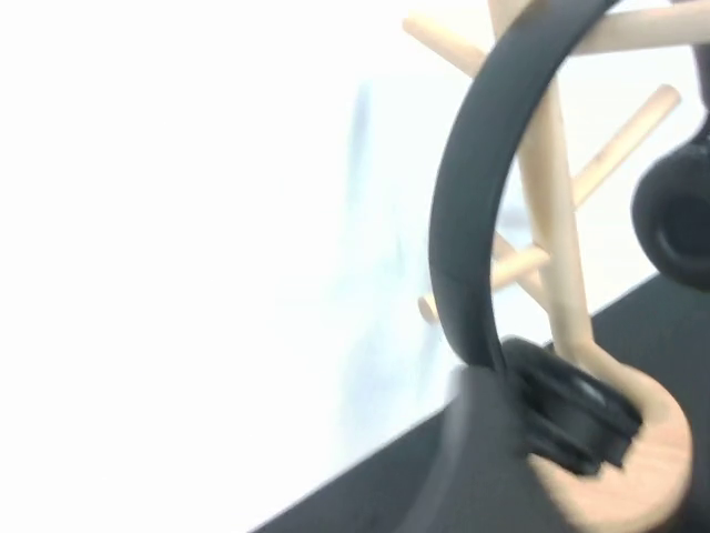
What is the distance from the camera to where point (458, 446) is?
0.288 feet

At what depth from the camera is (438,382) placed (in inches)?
19.12

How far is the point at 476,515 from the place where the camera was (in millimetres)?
70
